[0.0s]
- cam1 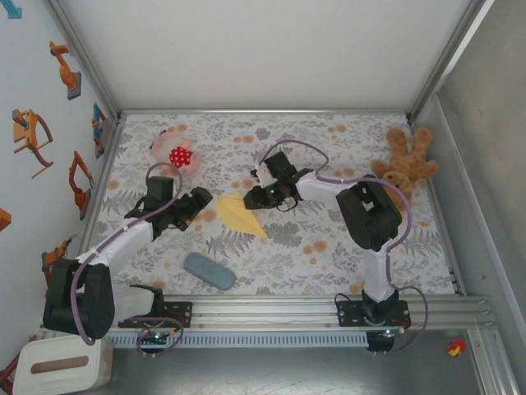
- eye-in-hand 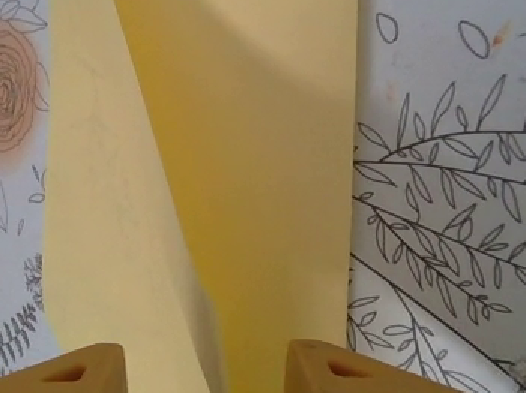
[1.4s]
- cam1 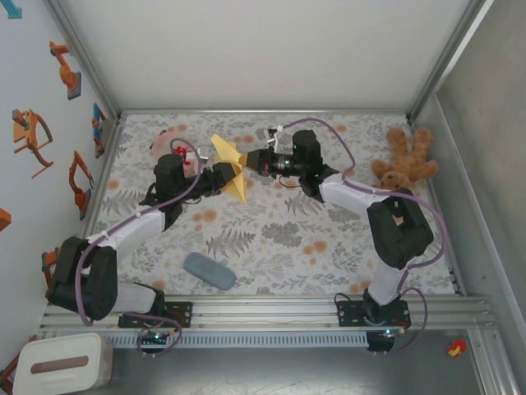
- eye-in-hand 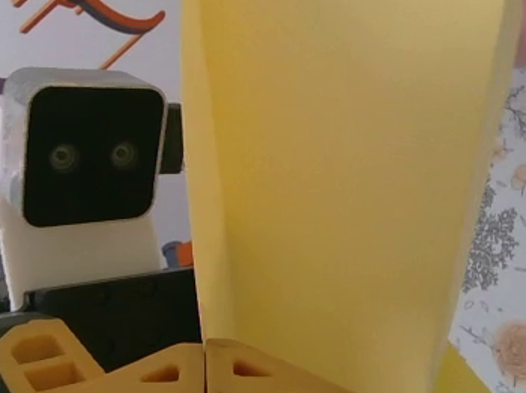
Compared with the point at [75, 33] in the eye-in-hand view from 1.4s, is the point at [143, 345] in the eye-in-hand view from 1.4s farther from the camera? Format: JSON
{"result": false}
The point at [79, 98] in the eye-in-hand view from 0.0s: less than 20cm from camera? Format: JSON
{"result": true}
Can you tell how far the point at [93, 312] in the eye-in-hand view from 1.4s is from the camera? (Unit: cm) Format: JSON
{"result_cm": 16.8}
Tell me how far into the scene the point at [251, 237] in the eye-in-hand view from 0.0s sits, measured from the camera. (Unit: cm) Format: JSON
{"result_cm": 12.9}
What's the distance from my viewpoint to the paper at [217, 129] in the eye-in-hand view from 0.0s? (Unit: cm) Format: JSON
{"result_cm": 13.1}
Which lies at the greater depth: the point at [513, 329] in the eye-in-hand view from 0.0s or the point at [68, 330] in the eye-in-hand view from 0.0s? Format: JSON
{"result": "point at [68, 330] in the eye-in-hand view from 0.0s"}
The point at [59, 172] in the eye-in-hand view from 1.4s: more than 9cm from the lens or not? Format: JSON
{"result": true}
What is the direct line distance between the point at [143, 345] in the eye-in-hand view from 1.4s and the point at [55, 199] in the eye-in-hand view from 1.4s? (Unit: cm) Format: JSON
{"result_cm": 5.1}
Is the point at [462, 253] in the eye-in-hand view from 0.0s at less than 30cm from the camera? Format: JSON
{"result": true}
